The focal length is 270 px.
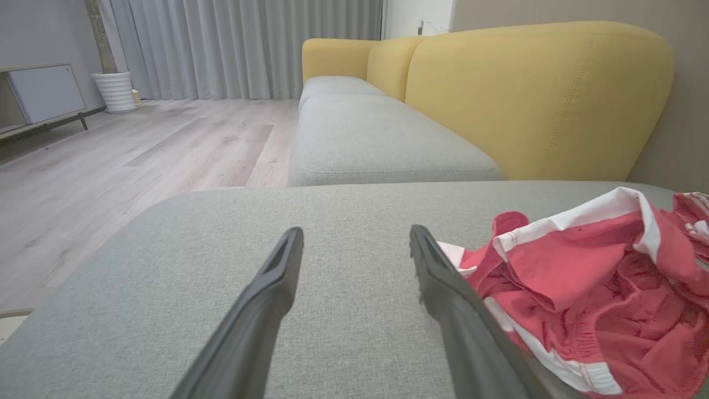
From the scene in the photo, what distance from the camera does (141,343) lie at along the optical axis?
0.712 ft

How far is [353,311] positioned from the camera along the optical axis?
24.4cm

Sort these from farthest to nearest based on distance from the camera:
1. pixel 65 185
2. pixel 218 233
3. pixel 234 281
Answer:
pixel 65 185, pixel 218 233, pixel 234 281

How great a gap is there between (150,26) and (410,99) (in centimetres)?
338.9

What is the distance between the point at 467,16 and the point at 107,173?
2216 mm

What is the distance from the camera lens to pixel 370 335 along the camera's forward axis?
225mm

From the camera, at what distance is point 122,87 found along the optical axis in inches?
101.85

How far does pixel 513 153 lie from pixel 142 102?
402.3 centimetres

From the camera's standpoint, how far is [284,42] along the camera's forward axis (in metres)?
3.263

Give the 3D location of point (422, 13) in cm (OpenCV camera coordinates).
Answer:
(52.1, -153.1, 203.4)

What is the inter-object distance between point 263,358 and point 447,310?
1.97 inches

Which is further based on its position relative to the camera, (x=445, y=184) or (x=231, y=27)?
(x=231, y=27)

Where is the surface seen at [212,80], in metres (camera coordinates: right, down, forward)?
(-1.786, -1.657, 3.331)

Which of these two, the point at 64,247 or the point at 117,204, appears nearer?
the point at 64,247

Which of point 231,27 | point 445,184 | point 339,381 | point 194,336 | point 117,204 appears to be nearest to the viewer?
point 339,381

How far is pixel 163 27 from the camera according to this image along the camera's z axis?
2.987 meters

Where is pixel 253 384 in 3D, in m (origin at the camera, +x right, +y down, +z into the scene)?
(-0.023, 0.039, 0.060)

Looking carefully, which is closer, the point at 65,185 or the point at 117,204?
the point at 117,204

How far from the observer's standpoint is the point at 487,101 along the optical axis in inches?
32.92

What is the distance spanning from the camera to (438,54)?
1.169 metres

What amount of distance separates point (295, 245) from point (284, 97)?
3893mm

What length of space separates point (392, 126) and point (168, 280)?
75.6cm

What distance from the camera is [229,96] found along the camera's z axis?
3.451 metres
